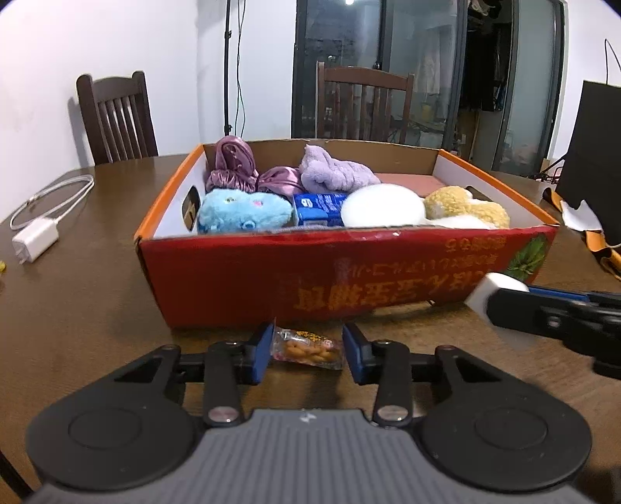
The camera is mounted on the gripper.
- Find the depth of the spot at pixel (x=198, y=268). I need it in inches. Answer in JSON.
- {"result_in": 5.8}
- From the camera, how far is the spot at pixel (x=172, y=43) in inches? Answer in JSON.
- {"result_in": 39.3}
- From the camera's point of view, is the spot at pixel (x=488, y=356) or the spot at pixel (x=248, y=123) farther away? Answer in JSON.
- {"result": "spot at pixel (x=248, y=123)"}
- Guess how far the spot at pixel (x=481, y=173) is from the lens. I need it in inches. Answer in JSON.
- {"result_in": 11.5}
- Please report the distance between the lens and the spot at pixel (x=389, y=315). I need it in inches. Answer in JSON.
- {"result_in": 7.9}
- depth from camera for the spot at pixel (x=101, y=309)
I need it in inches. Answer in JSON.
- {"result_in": 7.2}
